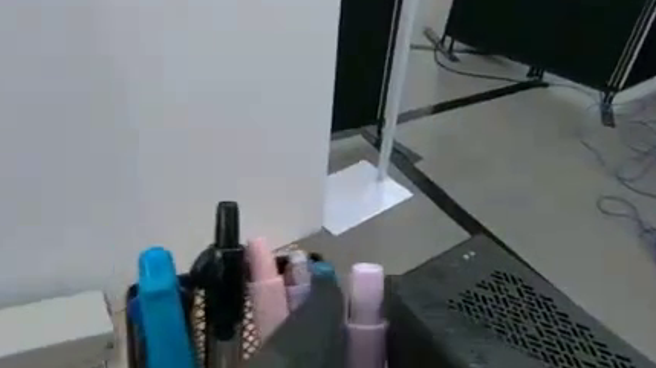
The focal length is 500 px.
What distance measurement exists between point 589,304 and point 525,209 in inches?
16.07

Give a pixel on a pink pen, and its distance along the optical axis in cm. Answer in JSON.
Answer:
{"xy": [364, 353], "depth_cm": 9.7}

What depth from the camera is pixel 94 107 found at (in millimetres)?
176

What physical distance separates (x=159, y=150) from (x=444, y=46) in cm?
281.3

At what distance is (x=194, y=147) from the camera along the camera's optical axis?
209 millimetres

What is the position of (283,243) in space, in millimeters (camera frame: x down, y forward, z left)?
(34, 275, 25)

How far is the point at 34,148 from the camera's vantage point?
17.1cm

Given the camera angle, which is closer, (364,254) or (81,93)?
(81,93)

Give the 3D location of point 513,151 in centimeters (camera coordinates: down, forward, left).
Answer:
(-12.5, 198.8, -73.2)

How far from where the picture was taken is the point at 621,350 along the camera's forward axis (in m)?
0.590

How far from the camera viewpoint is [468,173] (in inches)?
73.14

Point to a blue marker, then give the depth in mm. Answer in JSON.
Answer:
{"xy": [165, 336], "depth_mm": 108}

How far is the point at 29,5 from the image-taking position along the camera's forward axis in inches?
5.85

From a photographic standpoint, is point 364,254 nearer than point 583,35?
Yes

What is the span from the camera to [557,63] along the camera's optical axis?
248.7 cm

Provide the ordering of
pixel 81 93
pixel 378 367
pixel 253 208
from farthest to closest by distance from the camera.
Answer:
pixel 253 208 > pixel 81 93 > pixel 378 367

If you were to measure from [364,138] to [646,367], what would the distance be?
1.525 meters

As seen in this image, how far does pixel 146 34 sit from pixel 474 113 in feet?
7.171

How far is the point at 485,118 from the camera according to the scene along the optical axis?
2.191 metres
